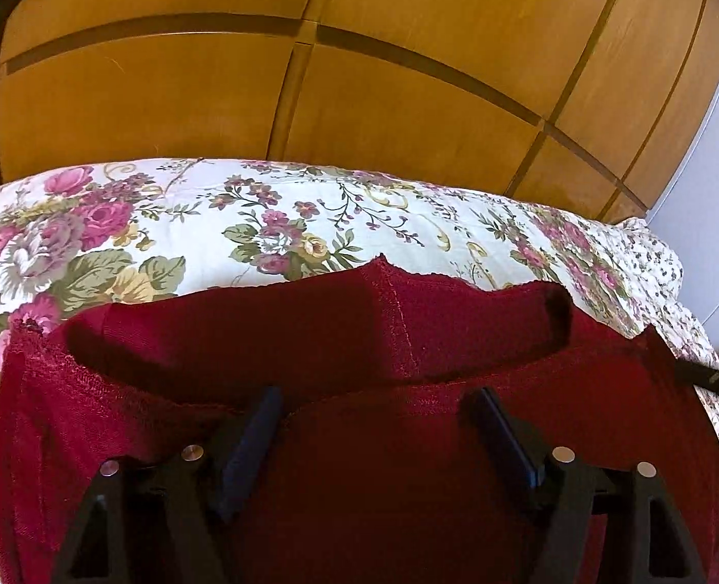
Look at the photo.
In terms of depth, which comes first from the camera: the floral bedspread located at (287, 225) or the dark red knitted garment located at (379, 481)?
the dark red knitted garment
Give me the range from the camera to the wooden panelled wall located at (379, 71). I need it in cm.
28.3 cm
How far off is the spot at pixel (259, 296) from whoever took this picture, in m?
0.125 m
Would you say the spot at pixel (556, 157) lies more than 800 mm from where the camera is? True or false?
false
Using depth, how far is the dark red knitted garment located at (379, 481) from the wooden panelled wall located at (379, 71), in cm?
35.9 cm
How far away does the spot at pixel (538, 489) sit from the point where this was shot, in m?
0.058 m
